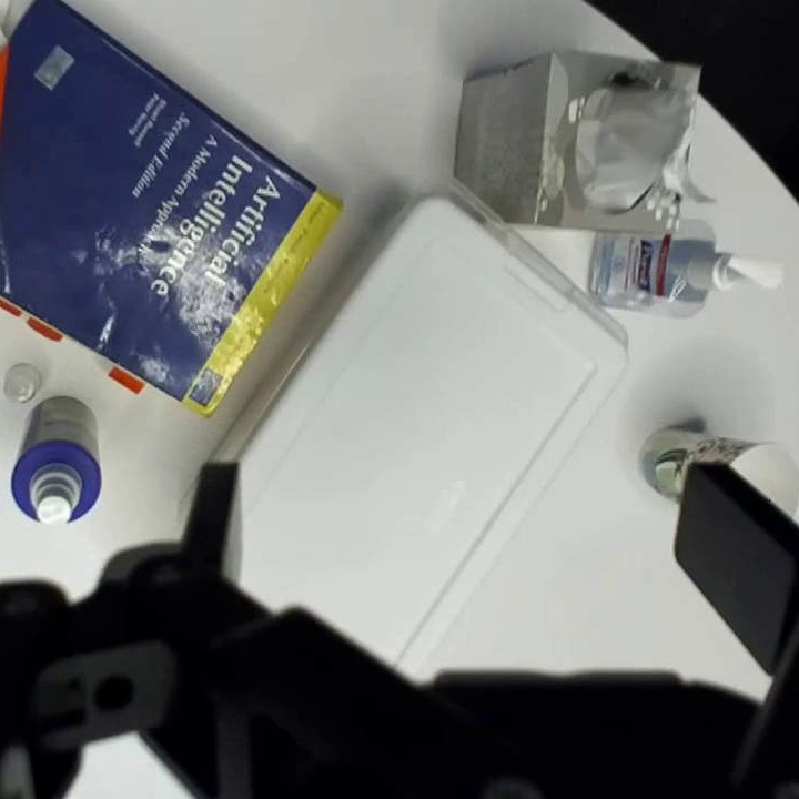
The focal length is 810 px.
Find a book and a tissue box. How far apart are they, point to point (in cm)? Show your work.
Book: pixel (108, 212), depth ≈ 53.0 cm
Tissue box: pixel (504, 150), depth ≈ 54.5 cm
Gap in the image plane ≈ 26.5 cm
Depth gap = 54.5 - 53.0 = 1.5 cm
Total distance = √(gap in the image plane² + depth gap²) = √(26.5² + 1.5²) = 26.5 cm
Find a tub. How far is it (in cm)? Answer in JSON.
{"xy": [421, 422], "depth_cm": 55.7}
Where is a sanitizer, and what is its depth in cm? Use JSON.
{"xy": [659, 271], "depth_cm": 65.2}
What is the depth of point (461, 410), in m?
0.56
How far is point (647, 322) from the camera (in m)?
0.70
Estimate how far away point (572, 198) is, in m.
0.50
